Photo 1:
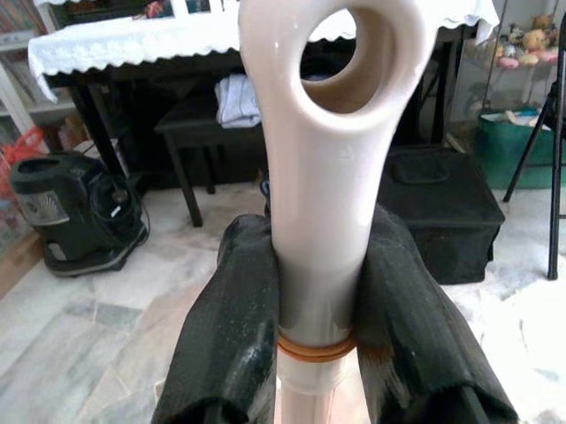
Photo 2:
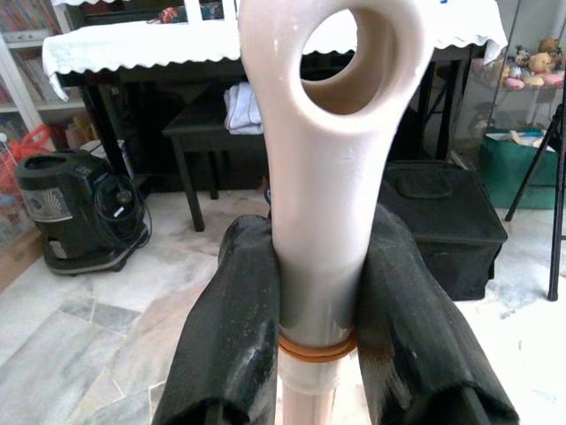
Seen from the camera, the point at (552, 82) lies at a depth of 1413 millimeters.
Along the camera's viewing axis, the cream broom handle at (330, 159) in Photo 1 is 60 millimeters out.
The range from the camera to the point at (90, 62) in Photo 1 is 1159 millimeters.
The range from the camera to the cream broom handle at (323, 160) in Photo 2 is 61 millimeters.
